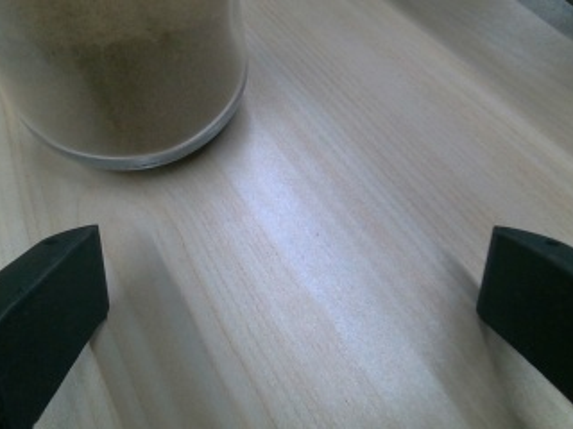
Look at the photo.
- proximity winner the bench at (342, 222) vs point (282, 56): The bench at (342, 222).
- more distant of point (102, 206) / point (274, 43): Point (274, 43).
- camera depth of point (185, 301): 124 millimeters.
- point (335, 349) depth from viewpoint: 120 millimeters.
- point (376, 258) distance from lens: 135 millimeters.
